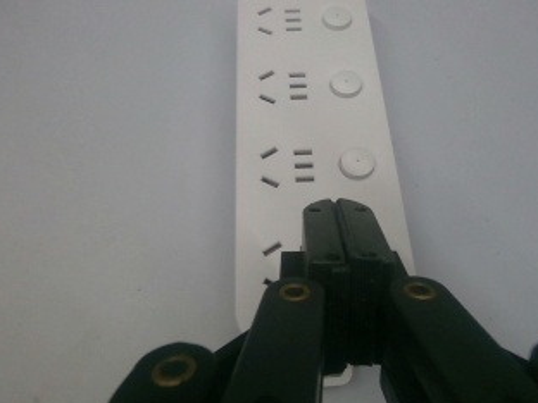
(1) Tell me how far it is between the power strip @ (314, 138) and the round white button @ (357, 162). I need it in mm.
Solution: 21 mm.
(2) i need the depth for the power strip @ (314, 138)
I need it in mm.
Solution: 159 mm.
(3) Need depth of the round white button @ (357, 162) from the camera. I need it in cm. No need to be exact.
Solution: 15 cm.
